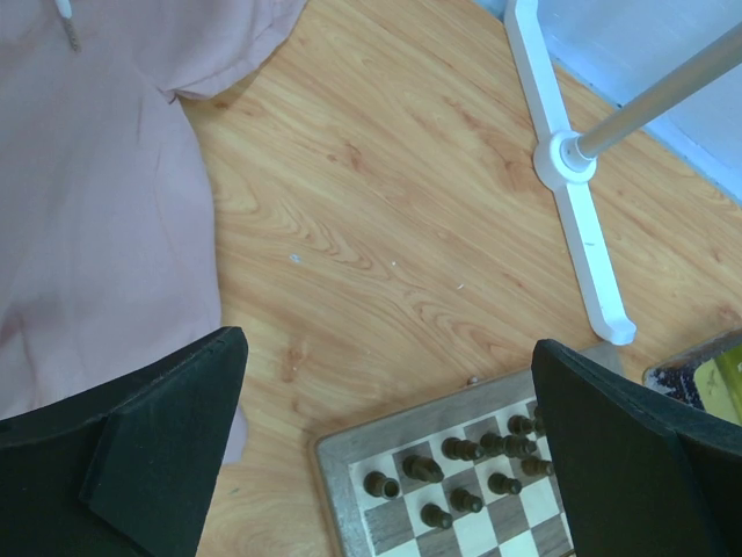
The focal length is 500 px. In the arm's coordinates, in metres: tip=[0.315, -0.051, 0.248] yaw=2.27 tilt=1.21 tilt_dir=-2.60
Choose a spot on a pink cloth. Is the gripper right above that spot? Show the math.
Pink cloth: pixel (53, 255)
Spot straight below the gripper: (264, 398)
Offset right in the picture ≈ -0.131 m
Offset up in the picture ≈ 0.065 m
Picture right, in the arm's axes = (cos(yaw), sin(yaw)) = (cos(2.27), sin(2.27)) = (-0.644, 0.765)
Picture up, in the arm's axes = (-sin(yaw), cos(yaw)) = (-0.765, -0.644)
Move = offset right · picture right + offset up · picture up = -0.131 · (-0.644, 0.765) + 0.065 · (-0.765, -0.644) = (0.035, -0.142) m
Target = tip + move = (0.315, -0.051) + (0.035, -0.142) = (0.350, -0.193) m
Distance to move = √(0.035² + (-0.142)²) = 0.146 m
Lined up (within 0.02 m)? 0.146 ≥ 0.02, so no
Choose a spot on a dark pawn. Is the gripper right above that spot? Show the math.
Dark pawn: pixel (422, 469)
Spot straight below the gripper: (264, 398)
Offset right in the picture ≈ 0.100 m
Offset up in the picture ≈ -0.045 m
Picture right, in the arm's axes = (cos(yaw), sin(yaw)) = (cos(2.27), sin(2.27)) = (-0.644, 0.765)
Picture up, in the arm's axes = (-sin(yaw), cos(yaw)) = (-0.765, -0.644)
Move = offset right · picture right + offset up · picture up = 0.100 · (-0.644, 0.765) + (-0.045) · (-0.765, -0.644) = (-0.030, 0.105) m
Target = tip + move = (0.315, -0.051) + (-0.030, 0.105) = (0.285, 0.054) m
Distance to move = √((-0.030)² + 0.105²) = 0.109 m
Lined up (within 0.02 m)? 0.109 ≥ 0.02, so no
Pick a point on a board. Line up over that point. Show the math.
Board: pixel (518, 527)
Spot straight below the gripper: (264, 398)
Offset right in the picture ≈ 0.195 m
Offset up in the picture ≈ -0.088 m
Picture right, in the arm's axes = (cos(yaw), sin(yaw)) = (cos(2.27), sin(2.27)) = (-0.644, 0.765)
Picture up, in the arm's axes = (-sin(yaw), cos(yaw)) = (-0.765, -0.644)
Move = offset right · picture right + offset up · picture up = 0.195 · (-0.644, 0.765) + (-0.088) · (-0.765, -0.644) = (-0.058, 0.206) m
Target = tip + move = (0.315, -0.051) + (-0.058, 0.206) = (0.257, 0.155) m
Distance to move = √((-0.058)² + 0.206²) = 0.214 m
Lined up before the move (within 0.02 m)? 0.214 ≥ 0.02, so no
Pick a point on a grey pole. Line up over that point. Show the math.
Grey pole: pixel (657, 95)
Spot straight below the gripper: (264, 398)
Offset right in the picture ≈ 0.257 m
Offset up in the picture ≈ 0.234 m
Picture right, in the arm's axes = (cos(yaw), sin(yaw)) = (cos(2.27), sin(2.27)) = (-0.644, 0.765)
Picture up, in the arm's axes = (-sin(yaw), cos(yaw)) = (-0.765, -0.644)
Move = offset right · picture right + offset up · picture up = 0.257 · (-0.644, 0.765) + 0.234 · (-0.765, -0.644) = (-0.345, 0.046) m
Target = tip + move = (0.315, -0.051) + (-0.345, 0.046) = (-0.030, -0.005) m
Distance to move = √((-0.345)² + 0.046²) = 0.348 m
Lined up before the move (within 0.02 m)? 0.348 ≥ 0.02, so no
